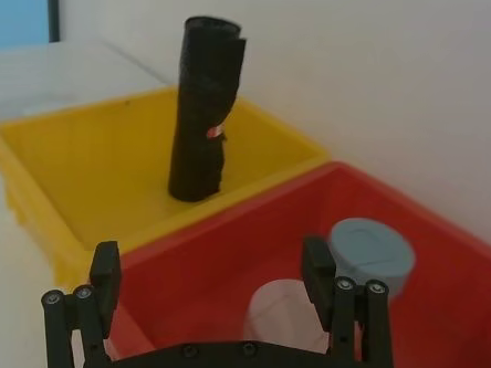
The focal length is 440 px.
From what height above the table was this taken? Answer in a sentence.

The camera is at 26.0 cm.

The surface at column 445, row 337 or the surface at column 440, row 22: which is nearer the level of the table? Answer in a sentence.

The surface at column 445, row 337 is lower.

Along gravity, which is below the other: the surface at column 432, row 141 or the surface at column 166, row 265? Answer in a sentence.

The surface at column 166, row 265 is lower.

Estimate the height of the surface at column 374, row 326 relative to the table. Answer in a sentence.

Its height is 16.4 cm.

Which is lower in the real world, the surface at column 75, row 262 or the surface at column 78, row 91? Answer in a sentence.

It's the surface at column 78, row 91.

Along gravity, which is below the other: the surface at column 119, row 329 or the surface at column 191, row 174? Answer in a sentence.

The surface at column 191, row 174 is lower.

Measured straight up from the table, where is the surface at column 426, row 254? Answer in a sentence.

It's 4.3 cm up.

